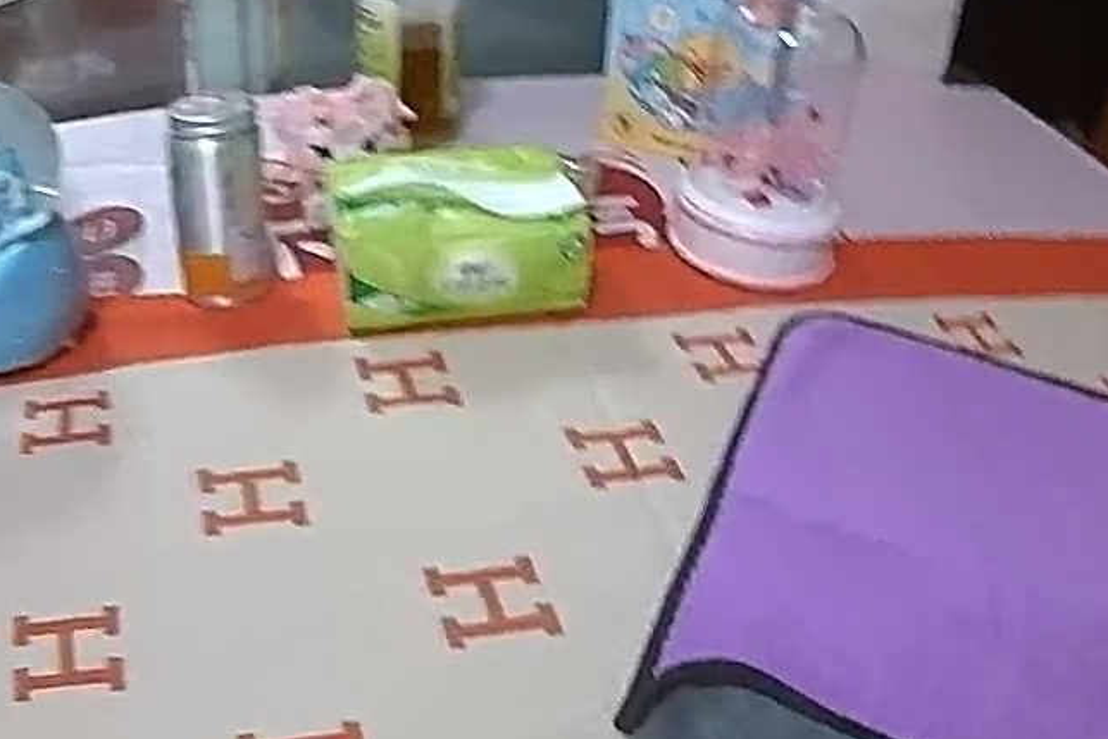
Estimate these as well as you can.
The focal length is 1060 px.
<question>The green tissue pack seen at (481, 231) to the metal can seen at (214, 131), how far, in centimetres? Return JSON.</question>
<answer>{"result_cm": 15.1}</answer>
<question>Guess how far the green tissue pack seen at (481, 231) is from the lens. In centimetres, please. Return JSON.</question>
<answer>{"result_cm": 53.5}</answer>
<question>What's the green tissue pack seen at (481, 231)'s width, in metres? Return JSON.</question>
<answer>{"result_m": 0.133}</answer>
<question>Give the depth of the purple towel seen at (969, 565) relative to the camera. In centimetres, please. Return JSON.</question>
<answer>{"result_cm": 45.7}</answer>
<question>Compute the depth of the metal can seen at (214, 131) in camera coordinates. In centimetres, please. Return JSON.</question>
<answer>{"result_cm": 51.3}</answer>
